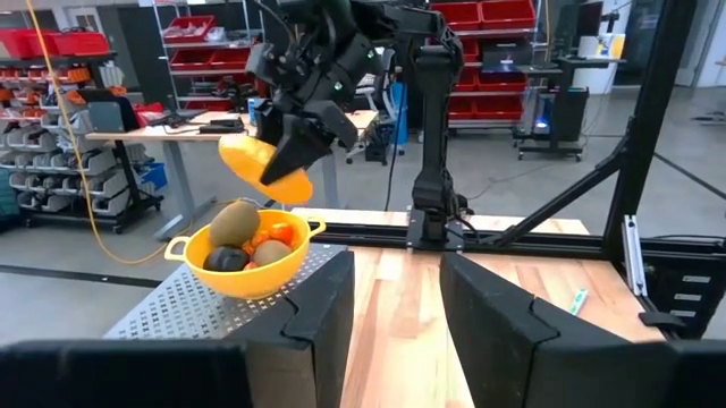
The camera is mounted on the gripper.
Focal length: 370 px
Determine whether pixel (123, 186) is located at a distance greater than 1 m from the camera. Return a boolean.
True
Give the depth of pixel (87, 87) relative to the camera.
Approximately 2.40 m.
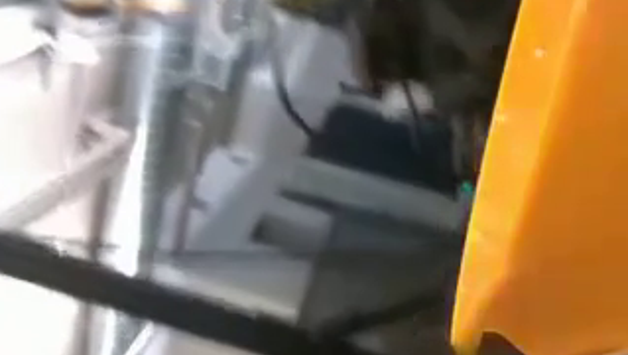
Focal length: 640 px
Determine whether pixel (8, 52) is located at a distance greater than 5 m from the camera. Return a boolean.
False
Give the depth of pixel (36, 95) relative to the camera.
Approximately 4.17 m.
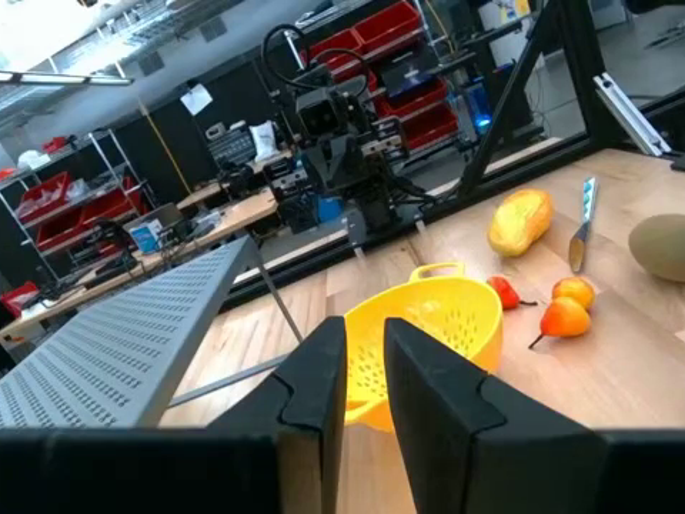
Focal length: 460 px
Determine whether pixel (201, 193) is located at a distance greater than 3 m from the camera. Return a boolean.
True
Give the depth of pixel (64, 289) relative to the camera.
Approximately 2.47 m.
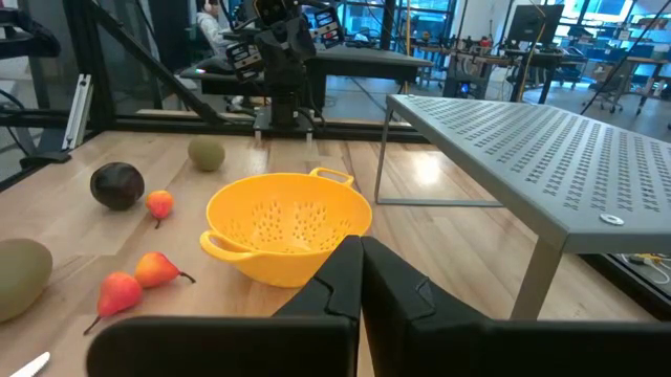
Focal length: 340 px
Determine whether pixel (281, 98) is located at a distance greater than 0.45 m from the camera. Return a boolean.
True
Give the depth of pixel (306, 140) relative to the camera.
Approximately 0.72 m.
